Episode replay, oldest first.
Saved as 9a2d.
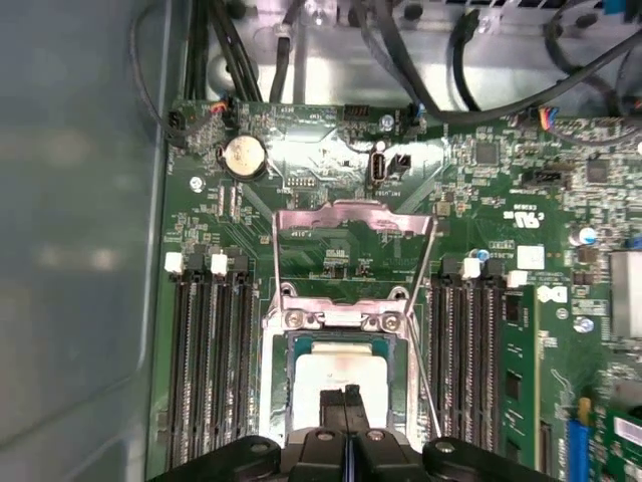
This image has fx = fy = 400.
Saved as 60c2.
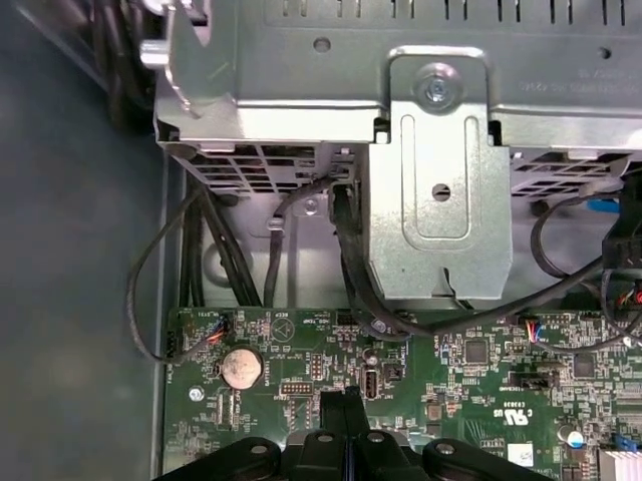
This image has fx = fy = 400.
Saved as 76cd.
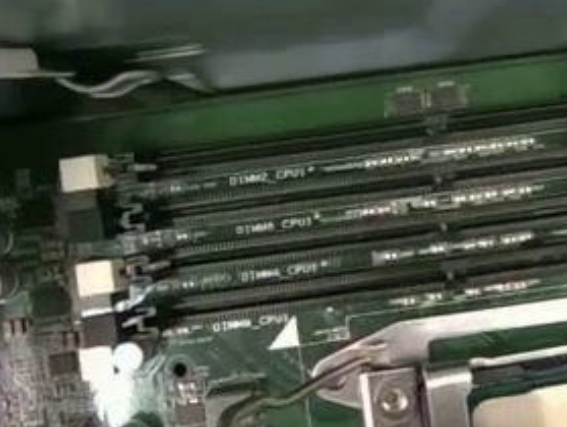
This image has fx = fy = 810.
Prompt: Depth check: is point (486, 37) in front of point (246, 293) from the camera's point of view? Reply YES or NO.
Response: YES

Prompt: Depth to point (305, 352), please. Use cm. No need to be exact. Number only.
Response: 18

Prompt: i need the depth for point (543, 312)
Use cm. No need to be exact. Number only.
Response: 17

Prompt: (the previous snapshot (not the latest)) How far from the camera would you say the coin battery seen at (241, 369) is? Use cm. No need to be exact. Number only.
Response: 20

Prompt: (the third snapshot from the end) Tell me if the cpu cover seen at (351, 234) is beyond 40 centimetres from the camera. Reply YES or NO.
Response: NO

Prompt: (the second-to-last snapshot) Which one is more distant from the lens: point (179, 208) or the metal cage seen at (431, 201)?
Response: point (179, 208)

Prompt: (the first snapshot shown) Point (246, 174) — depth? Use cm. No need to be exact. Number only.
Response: 19

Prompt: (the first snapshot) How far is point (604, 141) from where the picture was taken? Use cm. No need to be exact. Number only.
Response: 21

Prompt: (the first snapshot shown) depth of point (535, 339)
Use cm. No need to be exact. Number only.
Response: 16

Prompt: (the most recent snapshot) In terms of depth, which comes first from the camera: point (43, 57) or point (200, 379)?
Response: point (43, 57)

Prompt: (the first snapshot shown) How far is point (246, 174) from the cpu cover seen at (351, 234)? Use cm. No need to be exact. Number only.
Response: 6

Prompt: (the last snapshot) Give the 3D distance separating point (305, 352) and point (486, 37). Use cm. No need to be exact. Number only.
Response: 8

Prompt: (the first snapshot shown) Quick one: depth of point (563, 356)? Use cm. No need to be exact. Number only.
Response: 20

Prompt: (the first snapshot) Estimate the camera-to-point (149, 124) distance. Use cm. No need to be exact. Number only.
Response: 19

